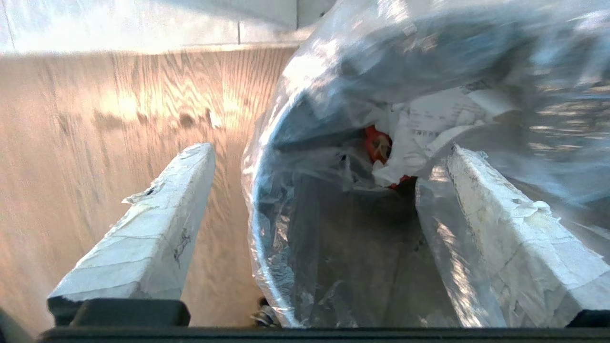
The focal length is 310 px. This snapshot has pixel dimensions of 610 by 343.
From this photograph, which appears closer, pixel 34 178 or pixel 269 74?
pixel 269 74

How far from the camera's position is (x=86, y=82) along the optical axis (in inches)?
25.54

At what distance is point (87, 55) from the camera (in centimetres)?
62.8

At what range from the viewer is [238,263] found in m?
0.61

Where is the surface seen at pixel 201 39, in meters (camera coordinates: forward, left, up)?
(0.511, 0.171, 0.223)

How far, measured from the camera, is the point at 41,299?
1.03 metres

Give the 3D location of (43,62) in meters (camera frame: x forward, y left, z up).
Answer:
(0.690, 0.589, 0.250)

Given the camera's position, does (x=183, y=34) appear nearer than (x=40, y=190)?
Yes

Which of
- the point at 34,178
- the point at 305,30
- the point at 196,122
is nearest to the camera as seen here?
the point at 305,30

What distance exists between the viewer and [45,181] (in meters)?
0.82

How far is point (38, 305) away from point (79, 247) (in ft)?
1.40

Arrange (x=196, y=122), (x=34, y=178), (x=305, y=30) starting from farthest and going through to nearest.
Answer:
(x=34, y=178)
(x=196, y=122)
(x=305, y=30)

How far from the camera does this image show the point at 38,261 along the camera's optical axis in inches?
38.00

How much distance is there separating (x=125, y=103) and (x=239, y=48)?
29.9 centimetres

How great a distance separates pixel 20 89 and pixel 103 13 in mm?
368

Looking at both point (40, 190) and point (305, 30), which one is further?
point (40, 190)

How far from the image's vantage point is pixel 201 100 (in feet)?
1.76

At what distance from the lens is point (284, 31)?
450mm

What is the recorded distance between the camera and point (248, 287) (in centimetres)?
62.1

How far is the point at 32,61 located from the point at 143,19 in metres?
0.37

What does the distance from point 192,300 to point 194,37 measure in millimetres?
561

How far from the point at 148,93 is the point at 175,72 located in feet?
0.27

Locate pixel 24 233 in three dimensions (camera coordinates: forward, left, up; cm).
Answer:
(95.6, 87.5, -19.0)
